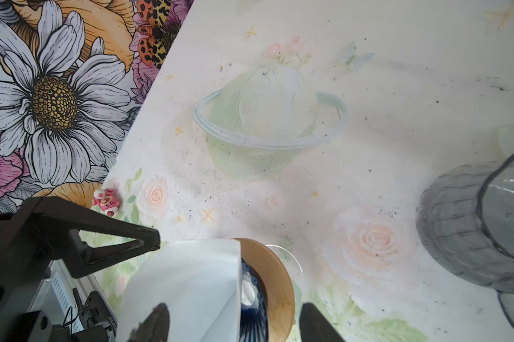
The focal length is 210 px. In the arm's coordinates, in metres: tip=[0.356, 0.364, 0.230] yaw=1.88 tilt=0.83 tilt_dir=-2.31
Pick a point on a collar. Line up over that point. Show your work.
Collar: at (278, 281)
Where the gripper would land: (288, 282)
Error right in the picture ≈ -0.008 m
Error up in the picture ≈ 0.001 m
Picture right, in the arm's axes = (cos(yaw), sin(yaw)) = (cos(1.88), sin(1.88)) = (-0.304, 0.953)
Picture up, in the arm's axes = (-sin(yaw), cos(yaw)) = (-0.953, -0.304)
Move = error right × picture right + error up × picture up = -0.008 × (-0.304, 0.953) + 0.001 × (-0.953, -0.304) = (0.001, -0.008) m
Goal = tip + move = (0.356, 0.364) + (0.001, -0.008) = (0.357, 0.356) m
Distance to move = √(0.001² + (-0.008)²) = 0.008 m
Lined up before the move (within 0.02 m)? 0.008 < 0.02, so yes
